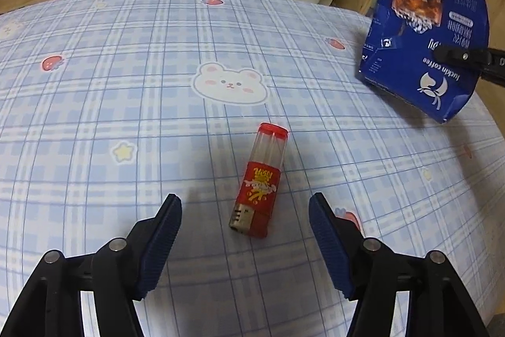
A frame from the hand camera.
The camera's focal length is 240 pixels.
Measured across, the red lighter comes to 2 centimetres.
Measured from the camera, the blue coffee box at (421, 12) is 18 centimetres away.
